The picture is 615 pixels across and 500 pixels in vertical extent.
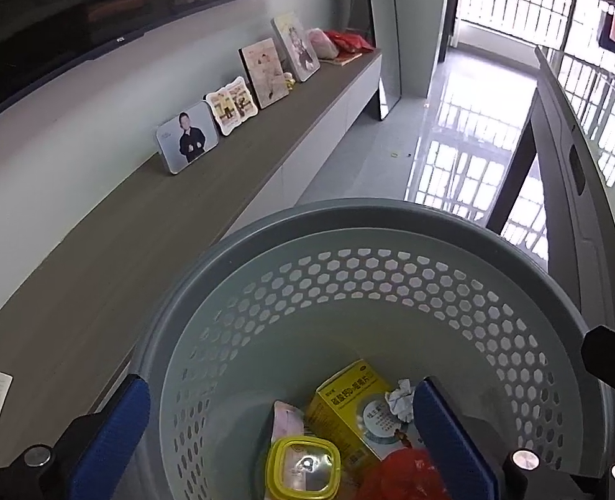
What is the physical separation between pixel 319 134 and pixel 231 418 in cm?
96.3

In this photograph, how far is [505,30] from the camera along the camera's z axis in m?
3.012

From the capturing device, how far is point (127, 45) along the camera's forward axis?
0.677 m

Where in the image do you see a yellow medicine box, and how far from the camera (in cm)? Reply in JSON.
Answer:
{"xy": [347, 402], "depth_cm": 32.8}

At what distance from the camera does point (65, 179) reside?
0.650 meters

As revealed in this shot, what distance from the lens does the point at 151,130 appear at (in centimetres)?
85.0

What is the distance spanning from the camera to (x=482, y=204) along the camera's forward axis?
1.488 m

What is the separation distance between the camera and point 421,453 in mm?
256

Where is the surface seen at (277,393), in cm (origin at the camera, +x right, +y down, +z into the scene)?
(-2.6, 13.2, 33.2)

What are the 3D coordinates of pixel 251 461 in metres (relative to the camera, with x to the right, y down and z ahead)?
(-0.050, 0.197, 0.314)

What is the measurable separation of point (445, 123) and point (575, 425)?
208.1cm

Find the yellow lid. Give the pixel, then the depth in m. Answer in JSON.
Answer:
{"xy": [302, 470], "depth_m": 0.318}

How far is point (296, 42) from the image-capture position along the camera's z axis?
1212mm

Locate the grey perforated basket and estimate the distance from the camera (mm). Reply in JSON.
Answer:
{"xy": [219, 285], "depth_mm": 225}

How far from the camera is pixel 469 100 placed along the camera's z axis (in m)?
2.275

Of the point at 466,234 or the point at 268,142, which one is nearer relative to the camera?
the point at 466,234

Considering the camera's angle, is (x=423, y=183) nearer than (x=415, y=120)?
Yes

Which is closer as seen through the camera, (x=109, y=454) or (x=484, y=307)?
(x=109, y=454)

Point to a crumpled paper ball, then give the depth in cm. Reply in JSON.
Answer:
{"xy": [399, 397], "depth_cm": 32.8}

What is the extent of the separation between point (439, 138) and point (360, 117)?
426 mm

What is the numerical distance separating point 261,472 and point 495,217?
3.444 feet

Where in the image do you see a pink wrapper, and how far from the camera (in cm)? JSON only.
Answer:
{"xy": [285, 424], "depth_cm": 34.5}
